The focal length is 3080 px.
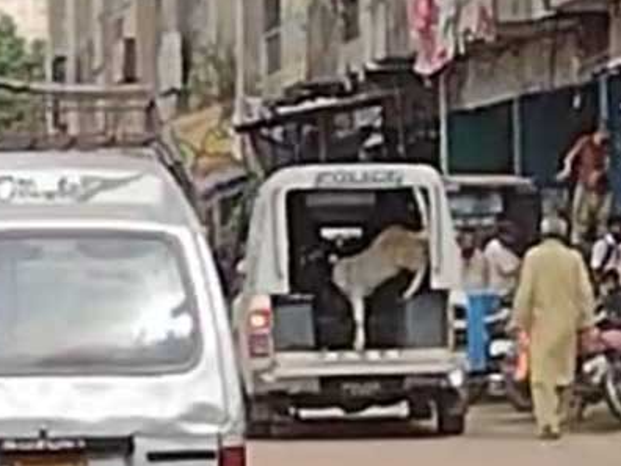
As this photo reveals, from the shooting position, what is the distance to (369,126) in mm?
46694

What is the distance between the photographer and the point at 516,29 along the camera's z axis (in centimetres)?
3689

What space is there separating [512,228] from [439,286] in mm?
5094

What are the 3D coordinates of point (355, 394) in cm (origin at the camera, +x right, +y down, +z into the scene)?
(36, 129, 2471)

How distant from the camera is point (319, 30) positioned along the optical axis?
162ft

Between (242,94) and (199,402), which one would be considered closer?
(199,402)

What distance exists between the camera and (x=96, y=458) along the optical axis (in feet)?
35.6

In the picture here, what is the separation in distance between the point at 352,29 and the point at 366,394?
2299 cm

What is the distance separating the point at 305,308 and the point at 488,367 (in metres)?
2.56

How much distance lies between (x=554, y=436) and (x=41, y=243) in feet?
42.9

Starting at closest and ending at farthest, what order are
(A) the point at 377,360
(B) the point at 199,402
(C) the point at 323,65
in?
(B) the point at 199,402
(A) the point at 377,360
(C) the point at 323,65

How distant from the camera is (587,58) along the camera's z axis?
35349 mm

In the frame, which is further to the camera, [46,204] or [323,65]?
[323,65]

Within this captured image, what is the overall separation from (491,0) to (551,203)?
3040 millimetres

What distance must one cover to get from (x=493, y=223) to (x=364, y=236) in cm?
392

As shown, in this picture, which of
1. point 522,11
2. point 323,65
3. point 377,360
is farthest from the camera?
point 323,65

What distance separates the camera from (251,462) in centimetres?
2239

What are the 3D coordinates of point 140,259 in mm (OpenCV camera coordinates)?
(-631, 99, 11440)

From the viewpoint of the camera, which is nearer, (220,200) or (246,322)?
(246,322)

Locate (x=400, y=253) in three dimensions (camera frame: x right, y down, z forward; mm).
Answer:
(746, 169, 25491)

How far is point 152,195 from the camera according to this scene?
468 inches

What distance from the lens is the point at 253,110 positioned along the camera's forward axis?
50630 mm

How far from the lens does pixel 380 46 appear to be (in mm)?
43762
